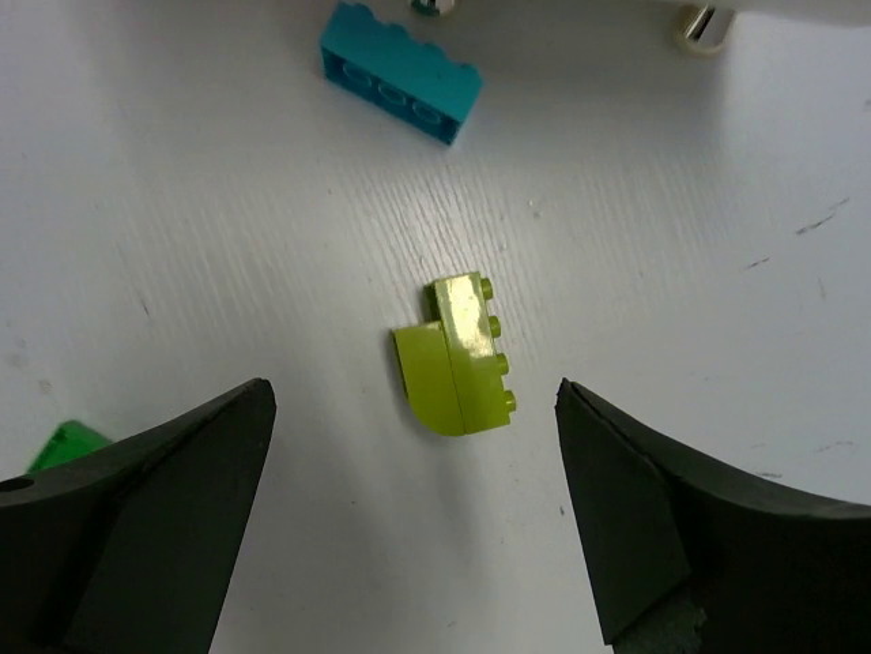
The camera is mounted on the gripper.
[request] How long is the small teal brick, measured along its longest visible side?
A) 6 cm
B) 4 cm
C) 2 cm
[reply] A)
